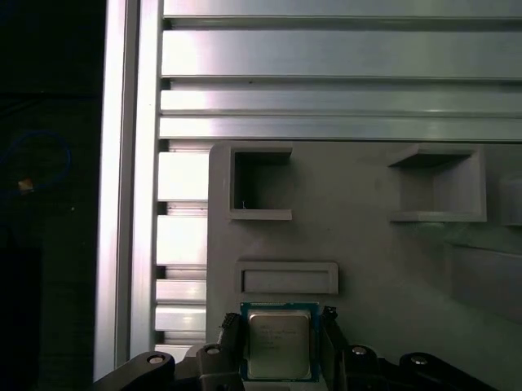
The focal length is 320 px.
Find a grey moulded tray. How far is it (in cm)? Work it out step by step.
Pixel: (441, 175)
Endpoints: (400, 182), (484, 182)
Size in the image = 484 - 400 = 84 px
Real size ≈ 4.6 cm
Depth = focal length · real size / size in the image = 320 · 4.6 / 84 = 17.5 cm
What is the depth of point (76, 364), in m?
1.051
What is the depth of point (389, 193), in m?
0.194
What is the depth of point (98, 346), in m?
0.199
